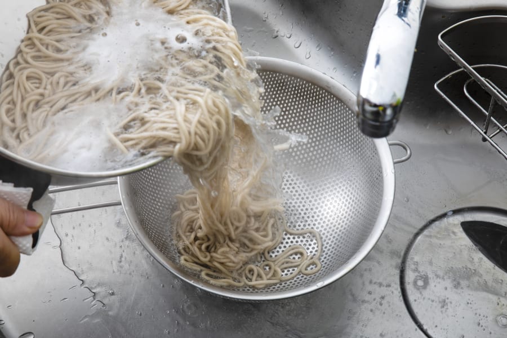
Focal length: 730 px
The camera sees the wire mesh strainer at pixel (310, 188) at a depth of 63.6 centimeters.
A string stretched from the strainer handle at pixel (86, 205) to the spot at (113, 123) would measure 13.3 centimeters.
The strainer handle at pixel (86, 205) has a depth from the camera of 59.9 centimeters.
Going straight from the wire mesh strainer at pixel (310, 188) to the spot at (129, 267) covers 17.1 centimeters.
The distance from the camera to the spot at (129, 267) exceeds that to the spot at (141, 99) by 12.8 centimeters.
